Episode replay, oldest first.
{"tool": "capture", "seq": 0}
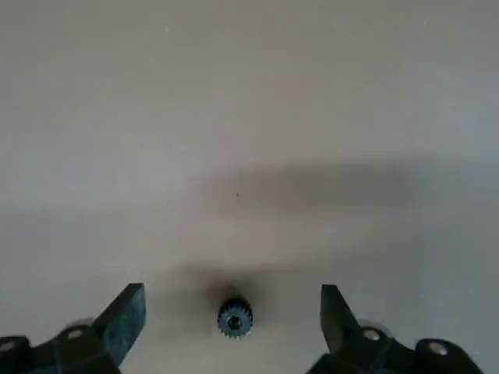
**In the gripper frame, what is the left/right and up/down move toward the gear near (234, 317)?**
You point straight at the gear near (234, 317) after moving 2 mm to the left and 32 mm down.

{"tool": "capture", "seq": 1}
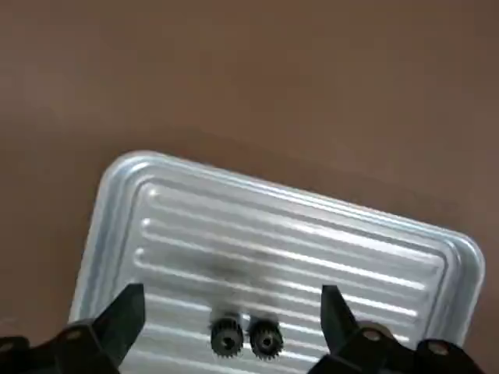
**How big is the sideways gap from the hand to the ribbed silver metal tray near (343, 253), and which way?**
The left/right displacement of the ribbed silver metal tray near (343, 253) relative to the tool tip is 71 mm to the right.

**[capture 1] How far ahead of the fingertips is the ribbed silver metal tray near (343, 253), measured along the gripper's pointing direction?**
Ignoring sideways offset, the ribbed silver metal tray near (343, 253) is ahead of the fingertips along the approach axis by 55 mm.

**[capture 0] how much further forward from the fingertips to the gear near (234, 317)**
Depth-wise, along the approach, the gear near (234, 317) lies in front of the fingers by 27 mm.

